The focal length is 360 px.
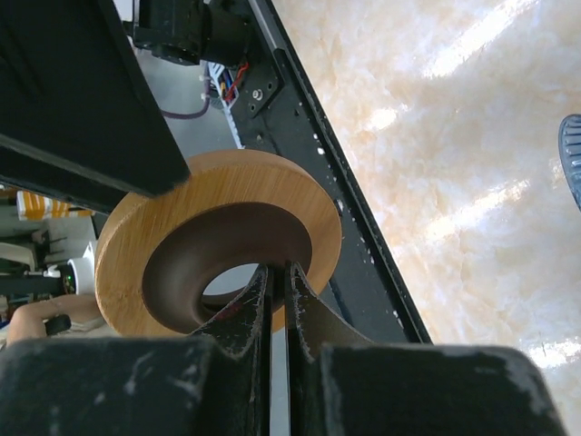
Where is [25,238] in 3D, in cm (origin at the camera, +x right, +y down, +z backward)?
(-277.5, 18.4, -368.9)

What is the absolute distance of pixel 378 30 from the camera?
32.6 centimetres

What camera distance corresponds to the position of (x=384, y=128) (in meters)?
0.33

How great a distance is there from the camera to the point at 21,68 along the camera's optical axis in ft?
0.25

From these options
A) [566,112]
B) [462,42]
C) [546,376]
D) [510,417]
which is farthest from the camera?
[462,42]

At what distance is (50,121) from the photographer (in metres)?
0.08

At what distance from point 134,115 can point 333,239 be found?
9.1cm

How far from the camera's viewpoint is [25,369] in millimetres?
33

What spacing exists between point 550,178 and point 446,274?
0.348ft

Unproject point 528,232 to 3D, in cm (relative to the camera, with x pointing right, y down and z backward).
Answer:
(17.1, 0.8, -25.3)

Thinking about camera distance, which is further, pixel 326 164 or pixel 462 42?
pixel 326 164

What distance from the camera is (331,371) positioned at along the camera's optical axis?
0.03 metres

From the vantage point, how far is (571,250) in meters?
0.24

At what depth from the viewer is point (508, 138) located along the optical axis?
0.26m

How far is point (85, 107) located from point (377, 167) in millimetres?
291

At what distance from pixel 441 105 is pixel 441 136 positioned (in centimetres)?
2.5

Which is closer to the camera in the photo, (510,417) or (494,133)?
(510,417)

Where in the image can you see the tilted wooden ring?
[300,195]
